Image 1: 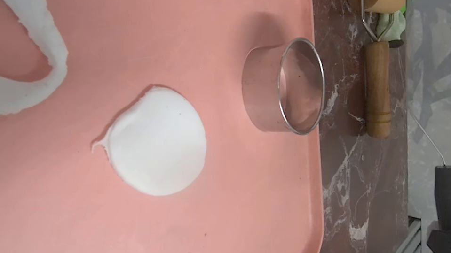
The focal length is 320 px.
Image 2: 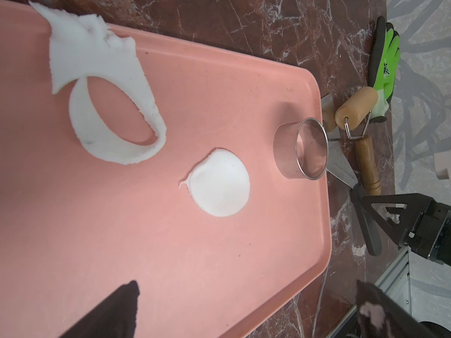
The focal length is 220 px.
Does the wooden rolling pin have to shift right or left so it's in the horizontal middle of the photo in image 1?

Left

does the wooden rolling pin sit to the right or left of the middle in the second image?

Right

